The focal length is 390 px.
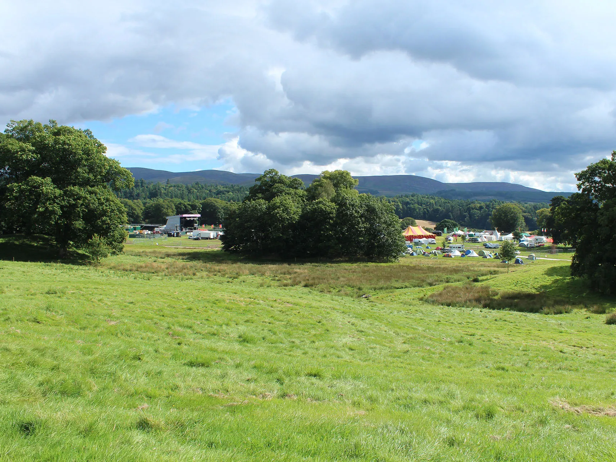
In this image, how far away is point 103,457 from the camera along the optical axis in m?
4.01

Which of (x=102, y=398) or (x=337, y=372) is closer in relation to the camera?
(x=102, y=398)

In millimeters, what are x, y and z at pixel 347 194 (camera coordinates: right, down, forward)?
(7388, -6892, 72599)

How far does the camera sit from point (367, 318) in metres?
20.0

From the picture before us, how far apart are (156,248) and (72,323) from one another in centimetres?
6844

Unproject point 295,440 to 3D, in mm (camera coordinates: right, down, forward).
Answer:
(-154, 2676, 4985)

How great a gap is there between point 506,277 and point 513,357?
28.4m

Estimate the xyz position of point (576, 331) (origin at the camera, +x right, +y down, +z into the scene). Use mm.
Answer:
(14204, 5331, 20236)

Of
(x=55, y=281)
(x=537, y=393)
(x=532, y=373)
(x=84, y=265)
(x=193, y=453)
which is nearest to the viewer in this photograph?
(x=193, y=453)

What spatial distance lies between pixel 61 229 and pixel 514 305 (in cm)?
4416

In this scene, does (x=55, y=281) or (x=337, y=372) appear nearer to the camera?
(x=337, y=372)

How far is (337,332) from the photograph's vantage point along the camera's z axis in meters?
15.9

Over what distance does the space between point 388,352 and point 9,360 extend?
10607 mm

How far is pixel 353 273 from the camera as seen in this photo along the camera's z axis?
45666 mm

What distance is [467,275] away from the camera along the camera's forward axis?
143 ft

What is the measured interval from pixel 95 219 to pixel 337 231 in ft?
111

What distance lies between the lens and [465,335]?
17.7 metres

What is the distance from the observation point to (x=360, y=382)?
9.20m

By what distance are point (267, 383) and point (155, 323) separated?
659 cm

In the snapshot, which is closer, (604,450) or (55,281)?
(604,450)

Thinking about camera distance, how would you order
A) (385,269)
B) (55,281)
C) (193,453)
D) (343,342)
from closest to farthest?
1. (193,453)
2. (343,342)
3. (55,281)
4. (385,269)

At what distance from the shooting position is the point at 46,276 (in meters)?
25.5

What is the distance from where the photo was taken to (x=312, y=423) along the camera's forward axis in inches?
223
